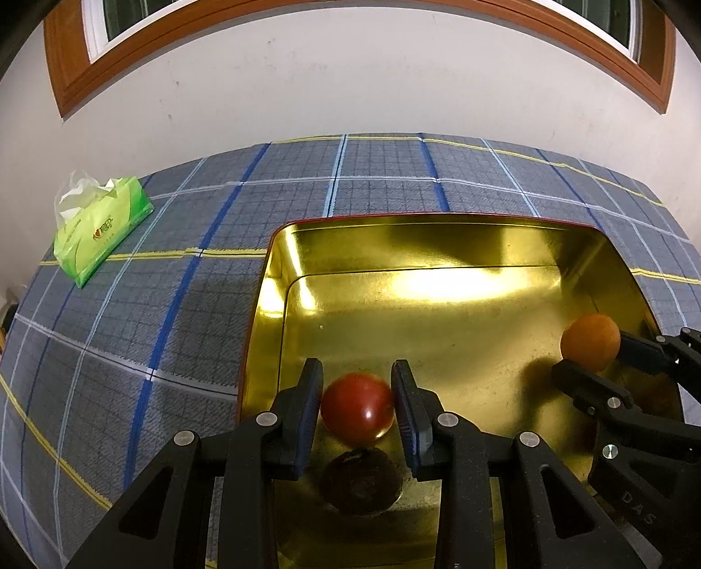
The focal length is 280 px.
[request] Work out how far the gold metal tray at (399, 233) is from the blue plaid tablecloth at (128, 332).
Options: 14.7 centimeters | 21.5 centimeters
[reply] 21.5 centimeters
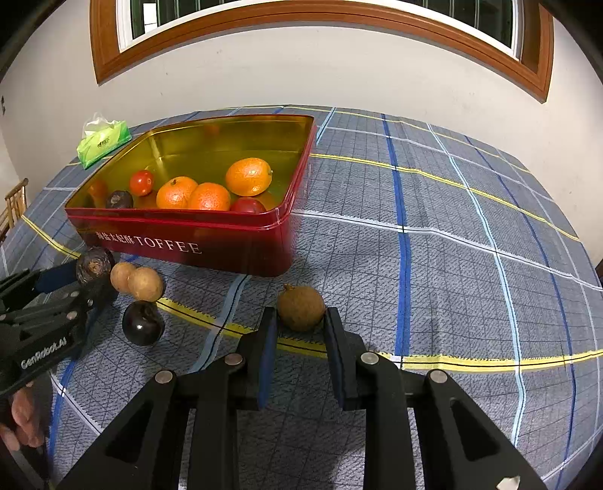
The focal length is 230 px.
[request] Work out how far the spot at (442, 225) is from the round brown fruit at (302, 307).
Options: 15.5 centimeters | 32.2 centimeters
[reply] 15.5 centimeters
